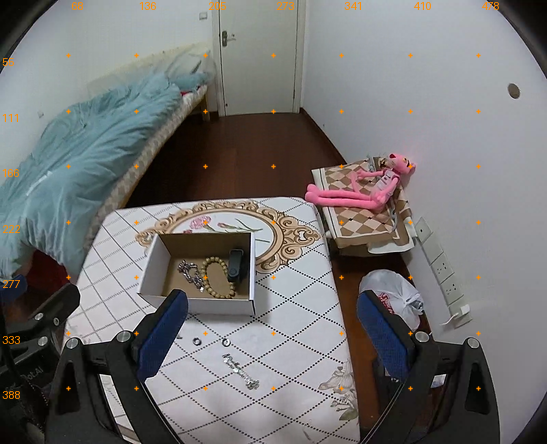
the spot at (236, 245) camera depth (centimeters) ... 36
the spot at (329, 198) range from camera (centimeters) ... 85
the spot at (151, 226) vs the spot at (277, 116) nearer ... spot at (151, 226)
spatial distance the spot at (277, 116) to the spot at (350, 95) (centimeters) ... 122
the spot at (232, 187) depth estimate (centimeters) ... 124
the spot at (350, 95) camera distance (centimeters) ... 105
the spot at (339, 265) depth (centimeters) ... 89
